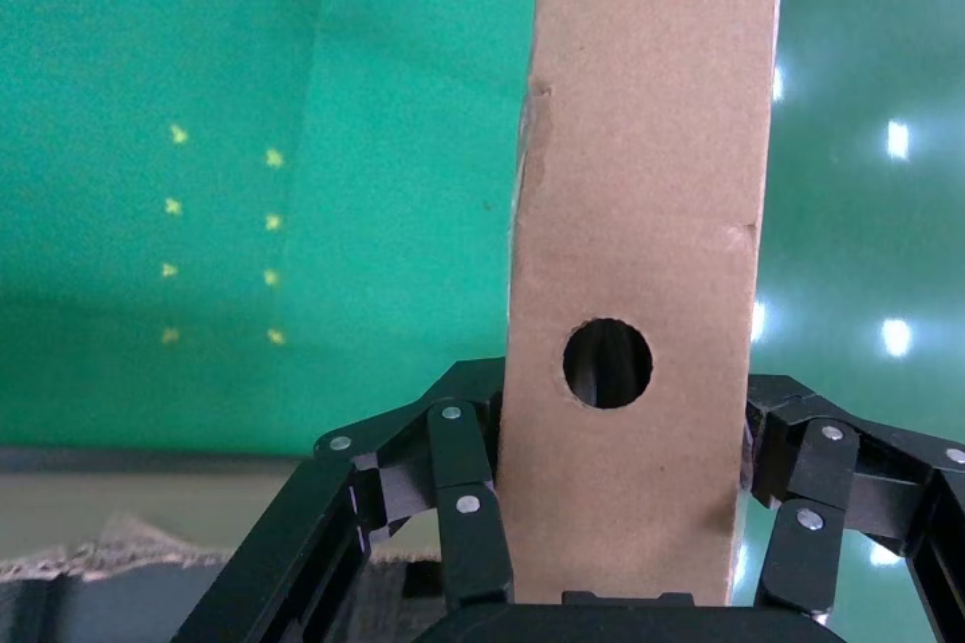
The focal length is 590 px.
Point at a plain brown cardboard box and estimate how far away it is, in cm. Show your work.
Position in the image: (645, 134)
Endpoints: (513, 291), (751, 308)
Apparent span = √((751 − 513)² + (308 − 291)²) = 239 px
Actual span ≈ 4.7 cm
Depth = focal length × actual span / apparent span = 590 × 4.7 / 239 = 11.6 cm
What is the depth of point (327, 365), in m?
0.500
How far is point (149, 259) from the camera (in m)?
0.448
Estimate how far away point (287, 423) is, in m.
0.487
